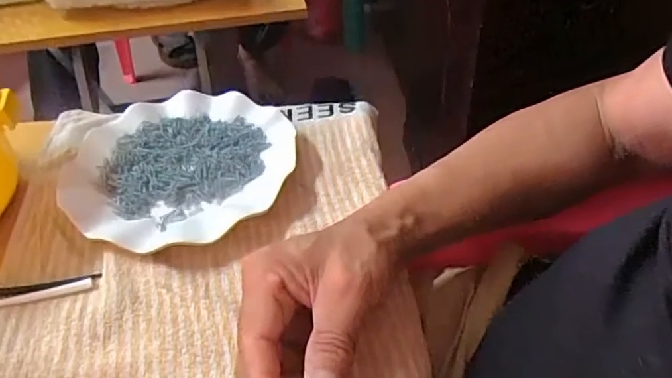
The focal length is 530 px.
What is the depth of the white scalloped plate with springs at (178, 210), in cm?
44.4
